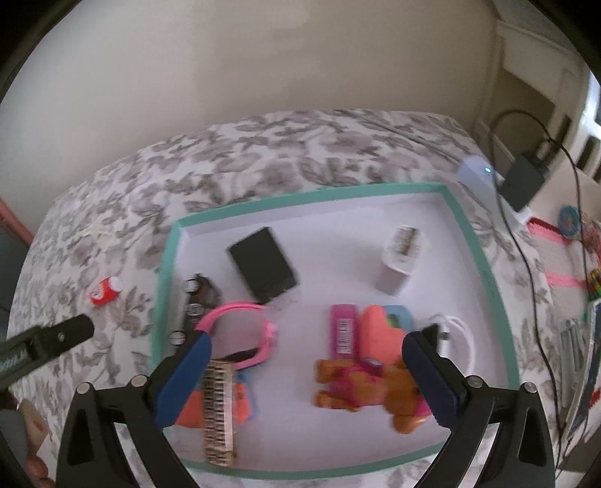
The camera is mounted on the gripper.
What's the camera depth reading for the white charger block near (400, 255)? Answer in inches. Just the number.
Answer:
6.0
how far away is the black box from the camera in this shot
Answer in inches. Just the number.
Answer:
6.9
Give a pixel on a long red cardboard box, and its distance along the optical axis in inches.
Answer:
No long red cardboard box in this image.
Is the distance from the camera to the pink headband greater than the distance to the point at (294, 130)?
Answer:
No.
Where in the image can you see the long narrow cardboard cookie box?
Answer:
Long narrow cardboard cookie box not visible.
